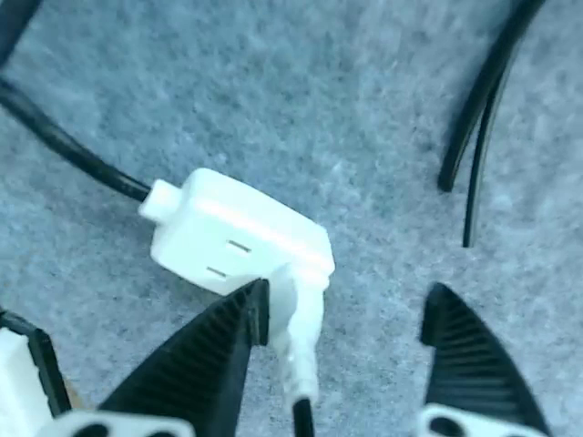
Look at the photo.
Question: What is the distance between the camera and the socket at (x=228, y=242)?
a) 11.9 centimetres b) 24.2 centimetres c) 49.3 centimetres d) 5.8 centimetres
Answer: a

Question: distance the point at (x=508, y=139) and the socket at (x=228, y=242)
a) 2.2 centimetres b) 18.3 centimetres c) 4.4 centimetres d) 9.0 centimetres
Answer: d

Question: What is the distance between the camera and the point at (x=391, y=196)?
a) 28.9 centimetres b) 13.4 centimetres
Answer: b

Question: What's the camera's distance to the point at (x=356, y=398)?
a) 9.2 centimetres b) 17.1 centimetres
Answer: b

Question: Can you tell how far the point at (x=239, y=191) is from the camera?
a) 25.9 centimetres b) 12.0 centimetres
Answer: b

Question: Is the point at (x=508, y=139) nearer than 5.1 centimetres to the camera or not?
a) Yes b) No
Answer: b

